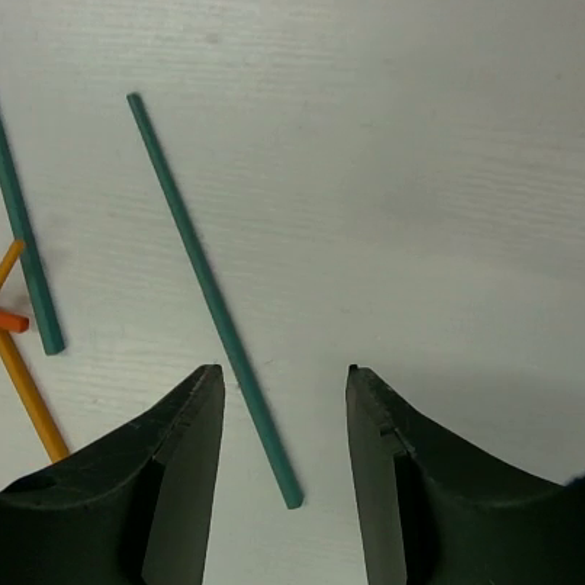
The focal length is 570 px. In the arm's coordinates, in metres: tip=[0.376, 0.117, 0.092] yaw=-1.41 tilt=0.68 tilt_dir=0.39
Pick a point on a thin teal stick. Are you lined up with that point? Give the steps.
Thin teal stick: at (256, 402)
Spot straight below the gripper: (325, 308)
Offset right in the picture ≈ -0.030 m
Offset up in the picture ≈ -0.043 m
Picture right, in the arm's axes = (cos(yaw), sin(yaw)) = (cos(-1.41), sin(-1.41)) = (0.160, -0.987)
Picture up, in the arm's axes = (-sin(yaw), cos(yaw)) = (0.987, 0.160)
Move = offset right × picture right + offset up × picture up = -0.030 × (0.160, -0.987) + (-0.043) × (0.987, 0.160) = (-0.047, 0.023) m
New position = tip + move = (0.376, 0.117) + (-0.047, 0.023) = (0.329, 0.140) m
Distance to move = √((-0.047)² + 0.023²) = 0.052 m
Lined up (within 0.02 m)? 0.052 ≥ 0.02, so no
